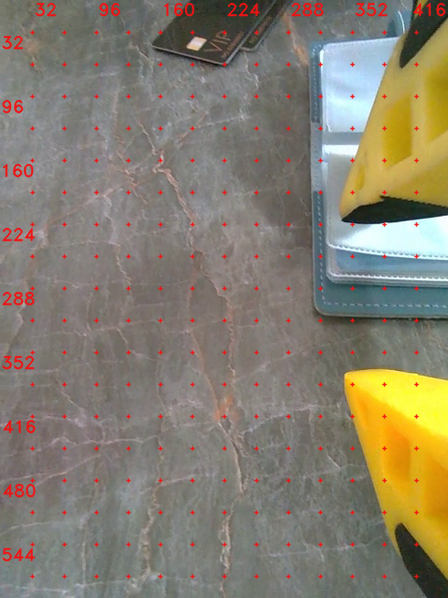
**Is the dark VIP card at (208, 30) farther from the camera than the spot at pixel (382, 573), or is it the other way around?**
the dark VIP card at (208, 30)

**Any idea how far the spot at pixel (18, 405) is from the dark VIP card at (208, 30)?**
9.2 in

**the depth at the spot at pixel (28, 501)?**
5.2 in

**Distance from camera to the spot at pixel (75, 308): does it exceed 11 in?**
no

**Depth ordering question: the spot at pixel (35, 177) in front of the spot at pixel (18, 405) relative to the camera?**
no

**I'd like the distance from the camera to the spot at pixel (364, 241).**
5.5 in

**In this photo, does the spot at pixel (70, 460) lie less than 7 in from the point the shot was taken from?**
yes

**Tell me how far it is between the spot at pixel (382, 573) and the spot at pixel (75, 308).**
5.8 in

